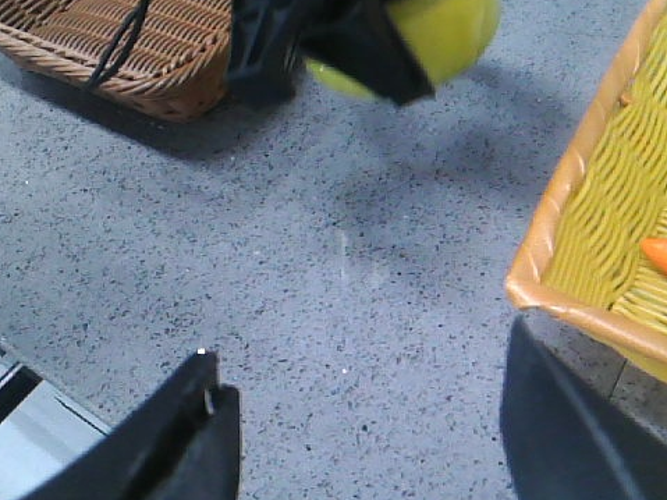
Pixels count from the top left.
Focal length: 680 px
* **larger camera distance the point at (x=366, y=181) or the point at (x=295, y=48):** the point at (x=366, y=181)
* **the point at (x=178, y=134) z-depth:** 0.451m
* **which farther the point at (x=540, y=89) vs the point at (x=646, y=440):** the point at (x=540, y=89)
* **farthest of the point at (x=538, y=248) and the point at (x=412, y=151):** the point at (x=412, y=151)
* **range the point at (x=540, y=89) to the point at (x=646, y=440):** 0.388m
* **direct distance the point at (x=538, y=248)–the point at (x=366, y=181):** 0.153m
